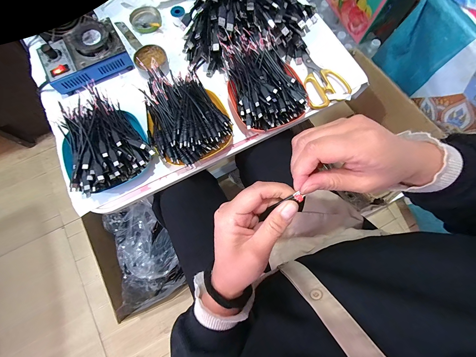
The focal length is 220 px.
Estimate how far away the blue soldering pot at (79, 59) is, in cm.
42.7
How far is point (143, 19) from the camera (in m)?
0.484
